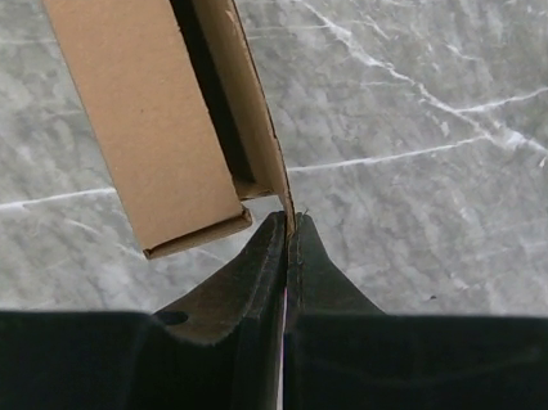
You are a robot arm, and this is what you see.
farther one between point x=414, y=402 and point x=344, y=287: point x=344, y=287
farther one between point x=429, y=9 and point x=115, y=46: point x=429, y=9
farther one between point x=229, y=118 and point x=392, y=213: point x=392, y=213
